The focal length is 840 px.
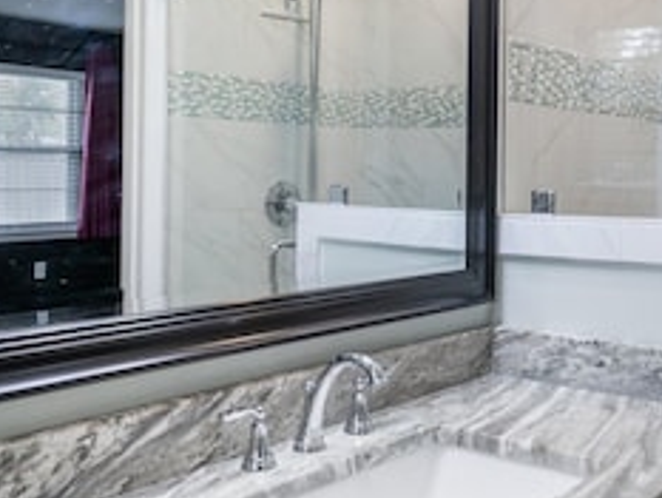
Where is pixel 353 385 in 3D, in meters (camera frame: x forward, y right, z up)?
(1.43, 0.05, -0.22)

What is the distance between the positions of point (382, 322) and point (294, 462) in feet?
1.18

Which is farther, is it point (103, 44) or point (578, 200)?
point (578, 200)

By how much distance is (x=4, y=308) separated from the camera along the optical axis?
3.47ft

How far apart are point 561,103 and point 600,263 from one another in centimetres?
44

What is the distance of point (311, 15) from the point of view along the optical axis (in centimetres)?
143

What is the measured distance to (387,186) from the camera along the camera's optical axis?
1.60 m

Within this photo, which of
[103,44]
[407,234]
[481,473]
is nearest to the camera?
[103,44]

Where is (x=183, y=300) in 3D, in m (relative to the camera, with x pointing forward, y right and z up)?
(1.25, -0.20, -0.07)

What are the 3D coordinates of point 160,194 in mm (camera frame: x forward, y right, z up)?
(1229, -234, 81)

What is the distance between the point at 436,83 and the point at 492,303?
49 cm

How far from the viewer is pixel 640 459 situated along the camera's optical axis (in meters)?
1.24

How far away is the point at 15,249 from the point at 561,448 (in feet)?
2.75

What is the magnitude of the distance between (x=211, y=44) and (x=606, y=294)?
2.95 feet

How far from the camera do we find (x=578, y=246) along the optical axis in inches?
64.9

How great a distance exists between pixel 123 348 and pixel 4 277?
0.18 metres

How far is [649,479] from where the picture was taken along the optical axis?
115 centimetres

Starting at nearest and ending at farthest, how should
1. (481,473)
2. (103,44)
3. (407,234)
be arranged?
1. (103,44)
2. (481,473)
3. (407,234)

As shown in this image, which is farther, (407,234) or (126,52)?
(407,234)

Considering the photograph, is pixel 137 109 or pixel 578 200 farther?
pixel 578 200

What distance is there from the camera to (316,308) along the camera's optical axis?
142 cm

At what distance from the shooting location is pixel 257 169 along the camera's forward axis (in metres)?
1.36

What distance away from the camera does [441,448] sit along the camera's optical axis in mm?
1409
